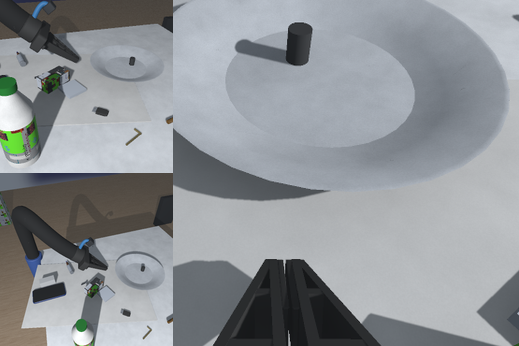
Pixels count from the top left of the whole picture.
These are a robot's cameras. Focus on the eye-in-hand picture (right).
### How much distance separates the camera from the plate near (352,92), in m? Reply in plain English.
The distance from the camera to the plate near (352,92) is 0.256 m.

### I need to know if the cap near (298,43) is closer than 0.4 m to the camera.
Yes

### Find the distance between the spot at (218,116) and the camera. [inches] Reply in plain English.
From the lens, the spot at (218,116) is about 8.4 in away.

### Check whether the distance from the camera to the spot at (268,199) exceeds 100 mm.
Yes

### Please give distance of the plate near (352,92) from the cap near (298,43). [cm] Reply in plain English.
The 3D distance between the plate near (352,92) and the cap near (298,43) comes to 4.9 cm.

